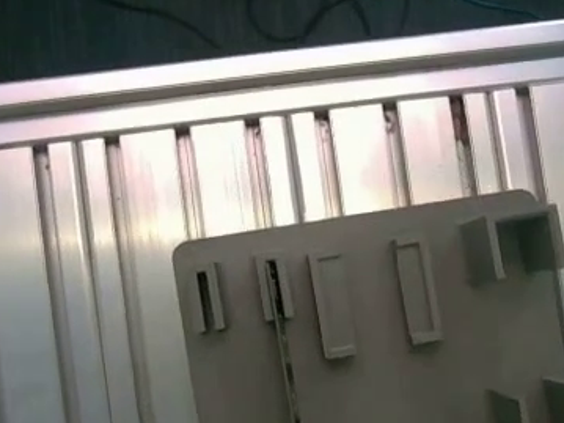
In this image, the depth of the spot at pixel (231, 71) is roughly 365 mm.
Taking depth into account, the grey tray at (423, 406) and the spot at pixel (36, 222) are 237 mm apart.
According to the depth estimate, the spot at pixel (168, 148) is 358 mm from the camera.
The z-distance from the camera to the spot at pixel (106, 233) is 350 mm.
